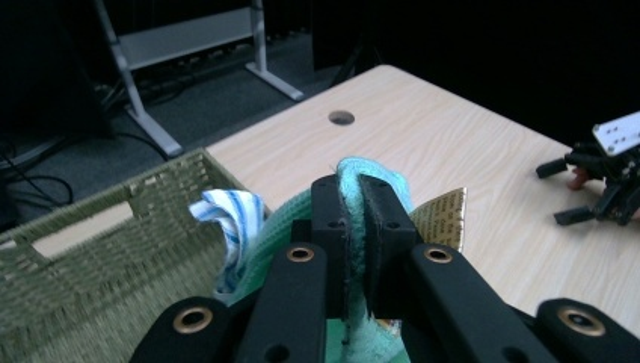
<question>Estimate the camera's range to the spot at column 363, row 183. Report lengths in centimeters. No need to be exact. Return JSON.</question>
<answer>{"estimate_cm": 11}</answer>
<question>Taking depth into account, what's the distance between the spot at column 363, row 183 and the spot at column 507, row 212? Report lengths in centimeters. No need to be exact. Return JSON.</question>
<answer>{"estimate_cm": 44}</answer>
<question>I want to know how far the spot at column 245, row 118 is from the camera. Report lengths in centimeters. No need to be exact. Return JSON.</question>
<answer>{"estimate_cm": 170}</answer>
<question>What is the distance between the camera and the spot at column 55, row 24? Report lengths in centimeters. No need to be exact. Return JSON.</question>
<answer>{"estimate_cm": 96}</answer>
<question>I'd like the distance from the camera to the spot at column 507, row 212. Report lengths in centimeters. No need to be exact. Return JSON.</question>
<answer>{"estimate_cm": 47}</answer>
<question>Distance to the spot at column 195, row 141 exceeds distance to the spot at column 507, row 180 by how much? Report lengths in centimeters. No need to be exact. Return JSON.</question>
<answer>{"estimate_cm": 104}</answer>
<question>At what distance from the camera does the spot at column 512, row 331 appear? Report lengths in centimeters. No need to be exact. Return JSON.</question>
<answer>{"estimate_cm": 5}</answer>
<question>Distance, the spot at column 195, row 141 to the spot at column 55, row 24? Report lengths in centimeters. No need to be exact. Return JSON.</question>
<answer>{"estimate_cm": 68}</answer>
